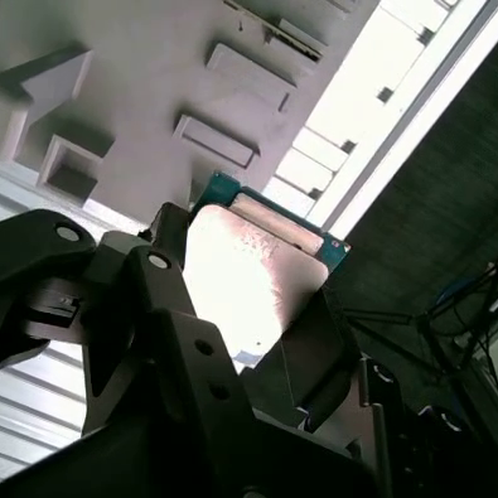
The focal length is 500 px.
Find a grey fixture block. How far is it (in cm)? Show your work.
Position in the image: (227, 62)
Edges: (210, 54), (286, 98)
Apparent size = sqrt((286 - 210)^2 + (98 - 54)^2) = 88 px
Actual size ≈ 5.4 cm
Depth = focal length * actual size / apparent size = 500 * 5.4 / 88 = 30.7 cm
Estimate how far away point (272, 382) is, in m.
1.533
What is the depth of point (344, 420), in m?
0.112
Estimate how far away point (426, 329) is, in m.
1.259
